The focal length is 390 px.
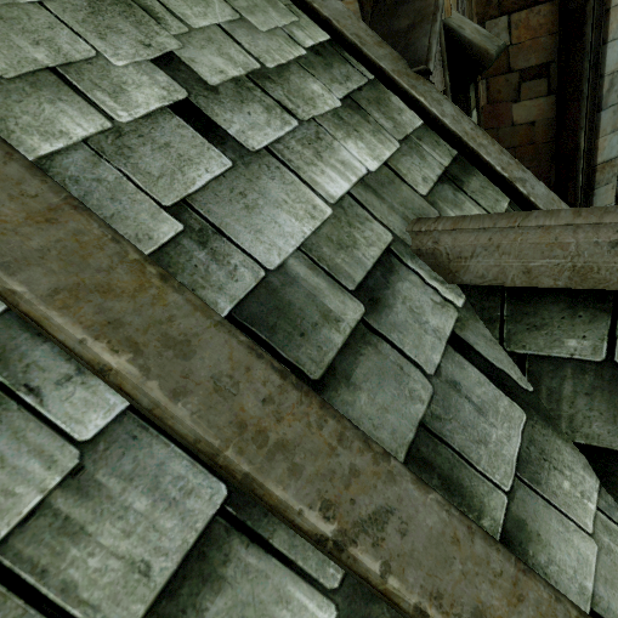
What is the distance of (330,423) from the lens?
6.77ft

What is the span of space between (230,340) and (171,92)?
2.01 metres

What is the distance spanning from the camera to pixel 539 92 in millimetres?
7078

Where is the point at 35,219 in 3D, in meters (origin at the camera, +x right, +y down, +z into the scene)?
(-1.32, -0.43, 1.97)

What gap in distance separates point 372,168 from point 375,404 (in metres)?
2.19

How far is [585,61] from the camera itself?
613cm

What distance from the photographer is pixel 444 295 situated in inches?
123

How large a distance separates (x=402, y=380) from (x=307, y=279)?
0.93m

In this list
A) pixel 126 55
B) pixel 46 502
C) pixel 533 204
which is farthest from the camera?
pixel 533 204

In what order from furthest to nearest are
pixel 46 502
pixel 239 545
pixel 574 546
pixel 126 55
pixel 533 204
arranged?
pixel 533 204 → pixel 126 55 → pixel 574 546 → pixel 239 545 → pixel 46 502

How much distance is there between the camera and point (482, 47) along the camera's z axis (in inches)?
185

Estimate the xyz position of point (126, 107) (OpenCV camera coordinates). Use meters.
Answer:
(-1.20, -1.33, 2.69)

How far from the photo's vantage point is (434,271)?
3210 mm

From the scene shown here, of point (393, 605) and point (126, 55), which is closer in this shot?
point (393, 605)

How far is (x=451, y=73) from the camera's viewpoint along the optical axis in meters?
5.09

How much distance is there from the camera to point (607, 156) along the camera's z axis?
6825 mm

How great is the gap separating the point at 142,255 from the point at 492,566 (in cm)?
252

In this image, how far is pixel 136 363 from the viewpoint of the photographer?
6.01ft

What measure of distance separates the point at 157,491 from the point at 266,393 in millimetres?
644

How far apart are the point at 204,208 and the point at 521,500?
9.33ft

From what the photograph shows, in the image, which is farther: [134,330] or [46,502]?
[134,330]

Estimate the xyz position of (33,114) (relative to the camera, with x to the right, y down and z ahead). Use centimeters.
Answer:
(-159, -112, 238)

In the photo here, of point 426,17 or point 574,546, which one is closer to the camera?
point 574,546
